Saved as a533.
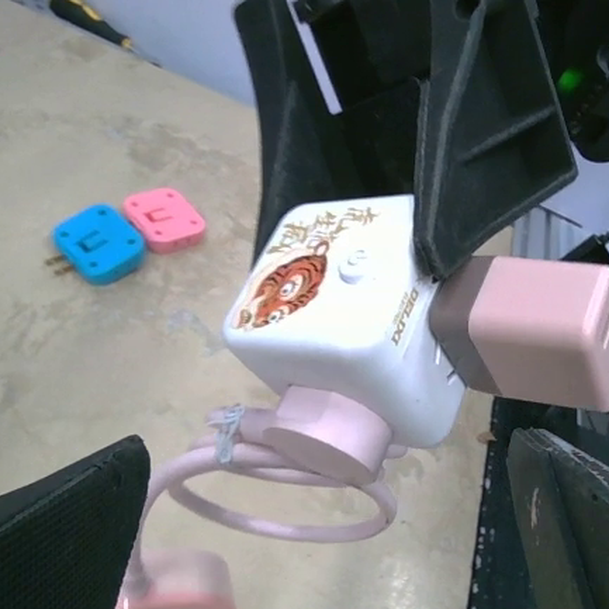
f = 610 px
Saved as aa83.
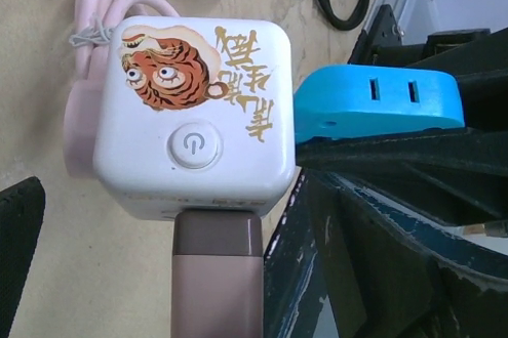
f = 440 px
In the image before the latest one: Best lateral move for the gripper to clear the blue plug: right.
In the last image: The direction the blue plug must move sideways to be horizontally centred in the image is left.
